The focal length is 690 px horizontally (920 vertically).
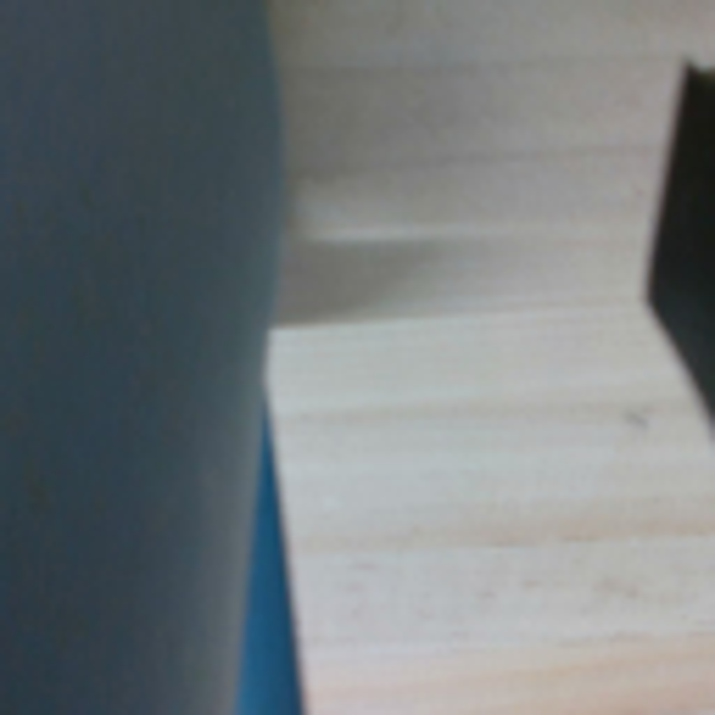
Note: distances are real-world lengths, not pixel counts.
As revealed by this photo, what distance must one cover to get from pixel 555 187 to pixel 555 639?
0.111 m

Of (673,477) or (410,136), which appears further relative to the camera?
(673,477)

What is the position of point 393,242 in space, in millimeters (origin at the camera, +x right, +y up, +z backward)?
(7, 16, -127)

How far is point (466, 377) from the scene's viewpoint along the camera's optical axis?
0.136 meters

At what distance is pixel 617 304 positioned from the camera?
135 millimetres

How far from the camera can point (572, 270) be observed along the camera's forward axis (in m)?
0.132

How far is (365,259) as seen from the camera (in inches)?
5.05

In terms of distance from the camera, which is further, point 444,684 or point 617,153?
point 444,684

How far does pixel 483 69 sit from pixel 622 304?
0.048 metres

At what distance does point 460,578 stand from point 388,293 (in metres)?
0.064

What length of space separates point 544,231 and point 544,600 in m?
0.088

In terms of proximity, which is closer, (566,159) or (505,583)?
(566,159)

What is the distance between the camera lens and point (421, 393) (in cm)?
14.4

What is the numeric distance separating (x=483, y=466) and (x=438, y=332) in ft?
0.081

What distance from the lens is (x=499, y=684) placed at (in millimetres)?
205

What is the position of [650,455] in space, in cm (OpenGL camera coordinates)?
(6.7, -1.7, -15.9)

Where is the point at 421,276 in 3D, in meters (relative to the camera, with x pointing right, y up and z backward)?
(0.012, 0.011, -0.131)

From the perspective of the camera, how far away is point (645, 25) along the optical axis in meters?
0.110

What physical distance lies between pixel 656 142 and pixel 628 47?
1.5 cm

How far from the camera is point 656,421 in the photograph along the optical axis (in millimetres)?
154

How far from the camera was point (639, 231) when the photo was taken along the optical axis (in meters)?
0.129
